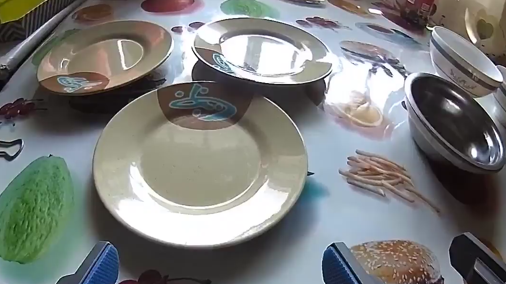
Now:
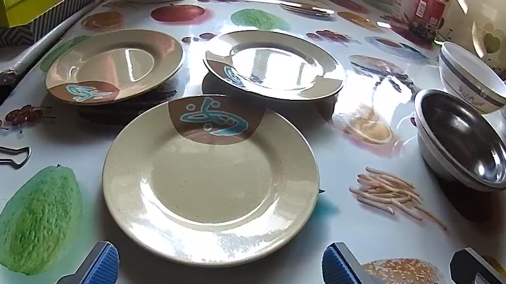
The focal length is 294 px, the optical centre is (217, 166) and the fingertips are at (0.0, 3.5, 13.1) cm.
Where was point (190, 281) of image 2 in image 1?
[179, 264]
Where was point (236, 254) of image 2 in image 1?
[225, 236]
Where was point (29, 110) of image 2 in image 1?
[21, 103]
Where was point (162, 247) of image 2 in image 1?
[151, 232]
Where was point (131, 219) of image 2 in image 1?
[121, 205]
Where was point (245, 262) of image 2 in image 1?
[234, 244]
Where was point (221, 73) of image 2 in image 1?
[210, 60]
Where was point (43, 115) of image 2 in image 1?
[35, 107]
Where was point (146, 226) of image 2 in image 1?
[136, 212]
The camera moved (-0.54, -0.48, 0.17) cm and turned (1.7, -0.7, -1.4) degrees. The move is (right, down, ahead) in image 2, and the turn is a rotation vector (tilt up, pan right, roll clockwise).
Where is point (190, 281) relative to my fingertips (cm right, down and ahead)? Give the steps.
In image 1: (179, 264)
Lens distortion: small
Without the rotation = (179, 264) rotated by (-1.7, 0.7, 1.4) degrees = (180, 273)
Disparity in x = 180 - 190 = -10 px
Pixels from centre = 180 - 217 = -37 px
Depth = (focal length * move right - pixels from centre * move ahead) / disparity = (294 * (-0.54) - (-37) * 0.17) / (-10) = (-158.76 - (-6.29)) / (-10) = -152.47 / (-10) = 15.2 cm
Right of the camera ≈ -1.5 cm
Down from the camera ≈ 6.3 cm
Offset = (right, down, depth) - fingertips = (-1.5, 6.3, 15.2) - (0.0, 3.5, 13.1) = (-1.5, 2.8, 2.1) cm
Between the fingers? no
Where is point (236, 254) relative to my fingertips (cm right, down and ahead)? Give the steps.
In image 1: (225, 236)
Lens distortion: small
Without the rotation = (225, 236) rotated by (-1.7, 0.7, 1.4) degrees = (227, 246)
Disparity in x = 227 - 236 = -9 px, too small to triangulate
Depth by eye ≈ 15.6 cm
Right of the camera = (x - centre x) * depth / focal length = (236 - 217) * 15.6 / 294 = 1.0 cm
Down from the camera = (y - centre y) * depth / focal length = (254 - 166) * 15.6 / 294 = 4.7 cm
Offset = (right, down, depth) - fingertips = (1.0, 4.7, 15.6) - (0.0, 3.5, 13.1) = (1.0, 1.2, 2.5) cm
Between the fingers? no
